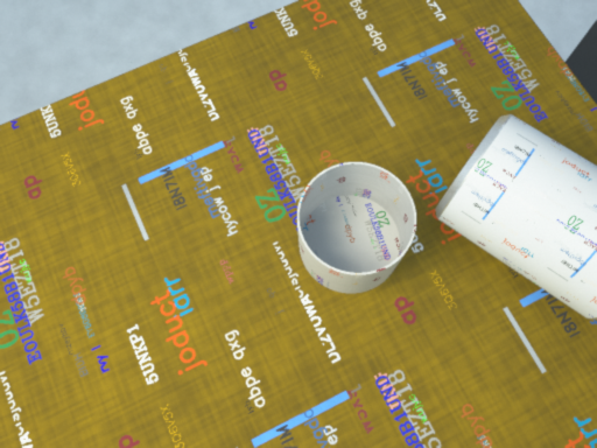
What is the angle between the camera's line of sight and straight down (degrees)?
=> 18°
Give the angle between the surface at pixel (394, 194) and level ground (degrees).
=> 90°
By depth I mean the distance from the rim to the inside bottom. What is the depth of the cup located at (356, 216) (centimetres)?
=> 5.0 centimeters
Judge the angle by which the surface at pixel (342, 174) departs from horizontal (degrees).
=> 90°
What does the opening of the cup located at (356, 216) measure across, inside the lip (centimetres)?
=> 6.4 centimeters
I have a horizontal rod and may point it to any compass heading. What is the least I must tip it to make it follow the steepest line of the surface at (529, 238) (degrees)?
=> 53°
